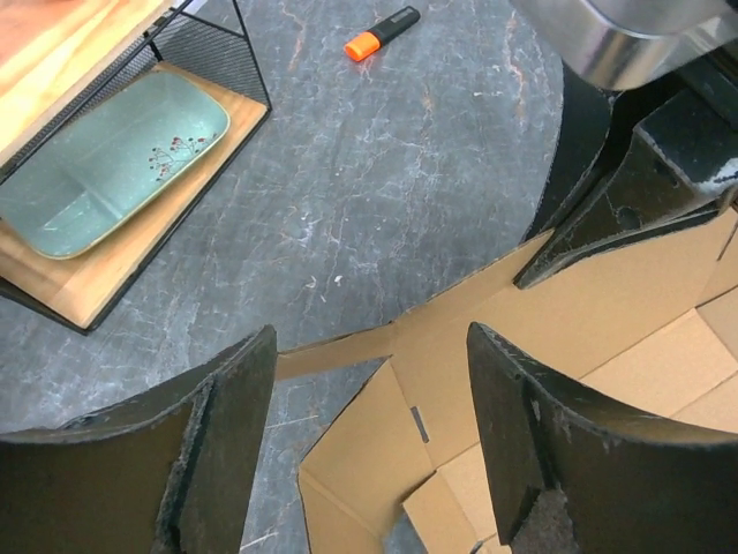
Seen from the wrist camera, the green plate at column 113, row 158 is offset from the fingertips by 10 inches left.
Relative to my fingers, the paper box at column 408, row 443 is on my right.
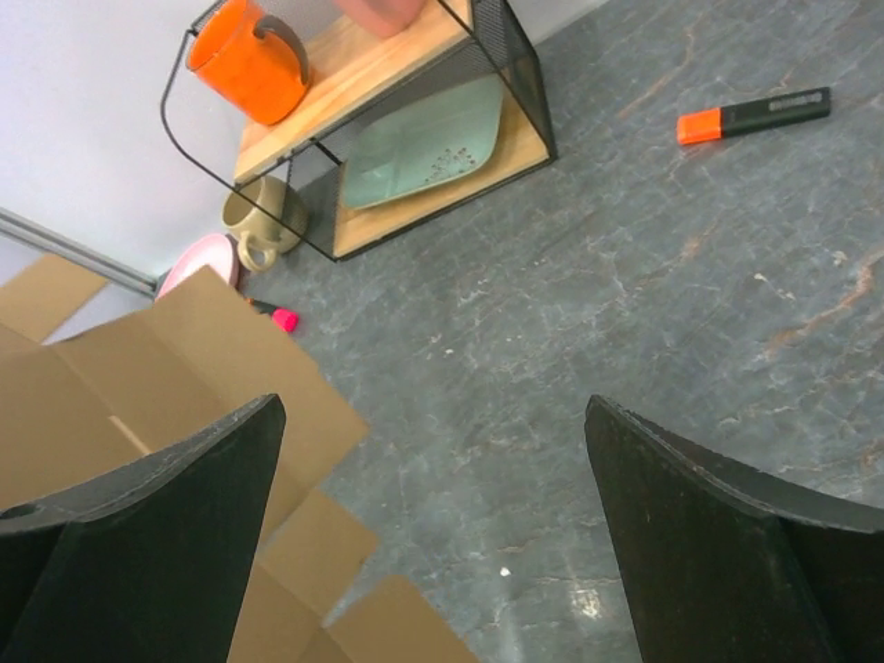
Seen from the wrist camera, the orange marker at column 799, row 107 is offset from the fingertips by 11 inches right.
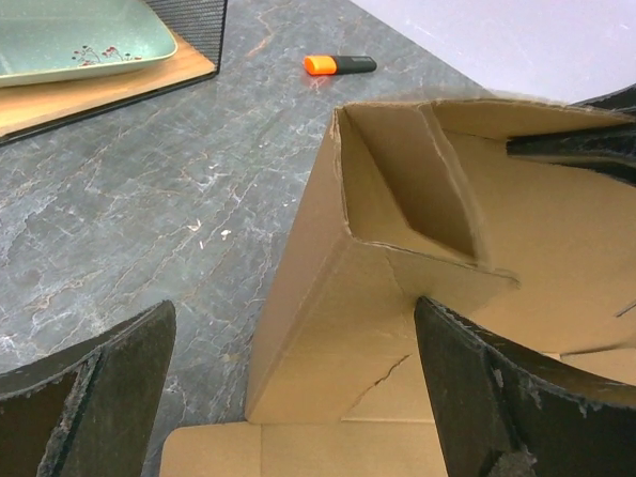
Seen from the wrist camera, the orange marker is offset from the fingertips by 1 inch right.
